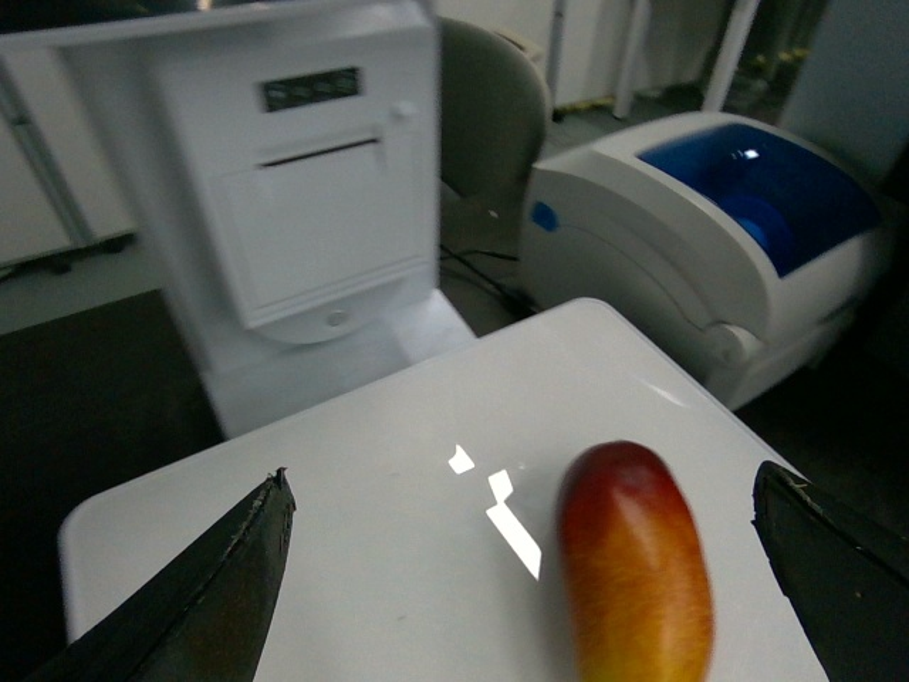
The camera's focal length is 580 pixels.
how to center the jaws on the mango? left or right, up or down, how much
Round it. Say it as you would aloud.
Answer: Six centimetres right; eleven centimetres down.
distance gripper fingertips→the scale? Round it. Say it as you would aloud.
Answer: Twenty-four centimetres.
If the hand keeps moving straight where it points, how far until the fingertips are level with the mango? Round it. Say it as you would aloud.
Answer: Seven centimetres.
